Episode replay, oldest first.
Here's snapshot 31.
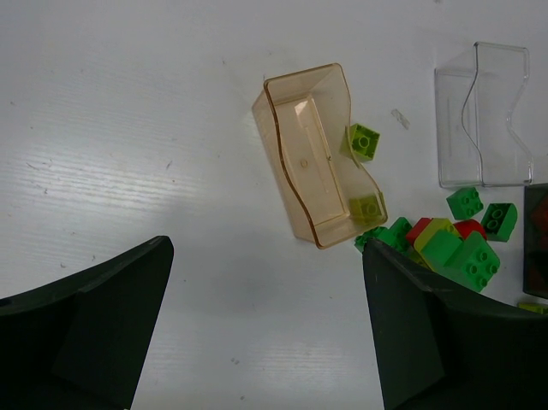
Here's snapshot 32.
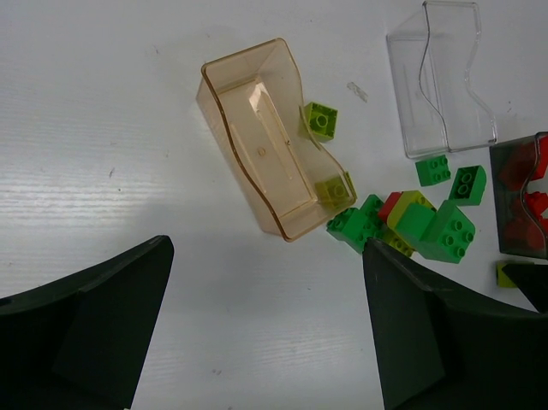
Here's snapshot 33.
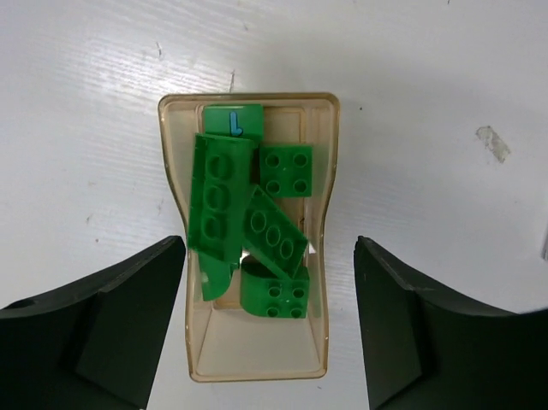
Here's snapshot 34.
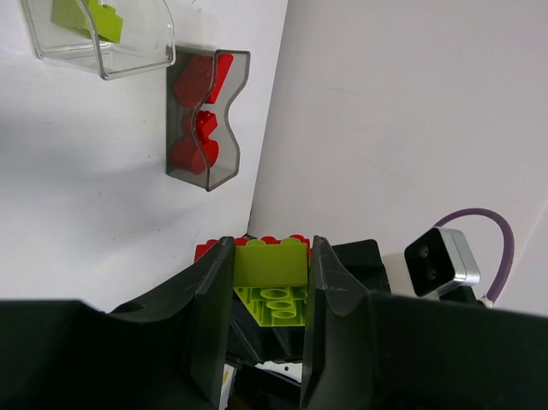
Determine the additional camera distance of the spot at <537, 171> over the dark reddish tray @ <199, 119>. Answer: The gap is 19.7 cm.
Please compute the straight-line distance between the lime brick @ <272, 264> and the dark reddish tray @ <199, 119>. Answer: Looks like 31.7 cm.
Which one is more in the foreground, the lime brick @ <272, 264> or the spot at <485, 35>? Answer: The lime brick @ <272, 264> is in front.
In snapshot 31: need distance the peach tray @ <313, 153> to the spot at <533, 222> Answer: It's about 33.4 cm.
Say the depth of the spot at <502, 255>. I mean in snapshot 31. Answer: Around 45.5 cm.
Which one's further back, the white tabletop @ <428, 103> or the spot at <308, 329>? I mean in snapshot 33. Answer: Farther: the spot at <308, 329>
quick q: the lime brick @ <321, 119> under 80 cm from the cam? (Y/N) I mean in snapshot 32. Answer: Y.
